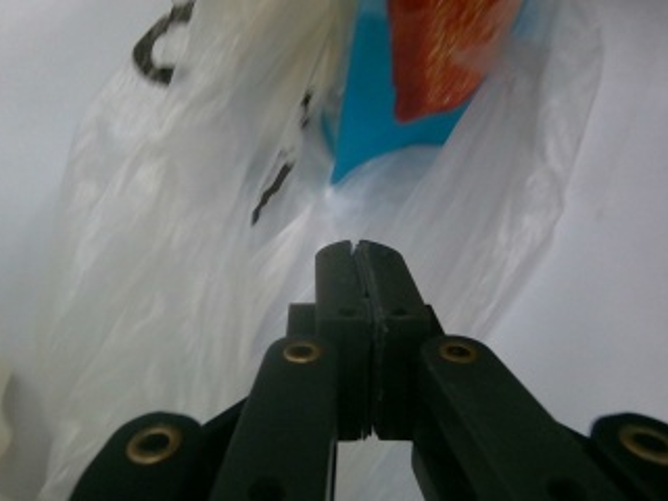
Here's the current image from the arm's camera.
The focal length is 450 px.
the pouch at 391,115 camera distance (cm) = 17.6
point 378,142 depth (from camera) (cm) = 19.0
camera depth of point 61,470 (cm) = 13.3
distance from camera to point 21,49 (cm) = 22.1
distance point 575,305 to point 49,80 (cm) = 25.8
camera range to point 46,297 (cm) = 15.9
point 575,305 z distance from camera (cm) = 18.2
